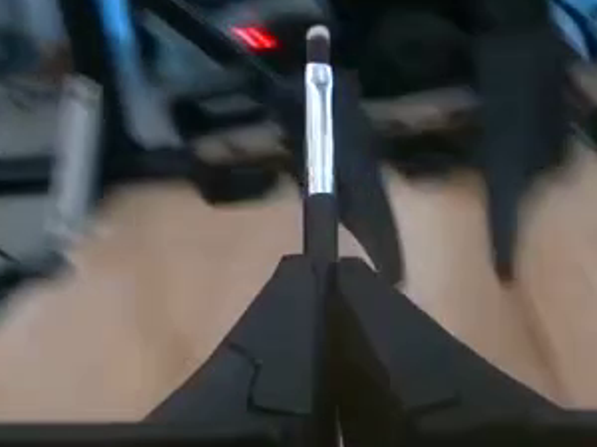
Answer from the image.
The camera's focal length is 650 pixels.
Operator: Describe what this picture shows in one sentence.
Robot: A dark gripper holds a thin black stick with a shiny silver band and a pale tip, above a blurry light-brown surface with dark equipment and a red glow in the background.
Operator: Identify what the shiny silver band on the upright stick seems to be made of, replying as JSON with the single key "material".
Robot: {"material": "metal"}
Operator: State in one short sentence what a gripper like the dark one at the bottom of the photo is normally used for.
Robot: It is used for grasping and holding objects.
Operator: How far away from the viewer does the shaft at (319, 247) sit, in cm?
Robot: 10.7
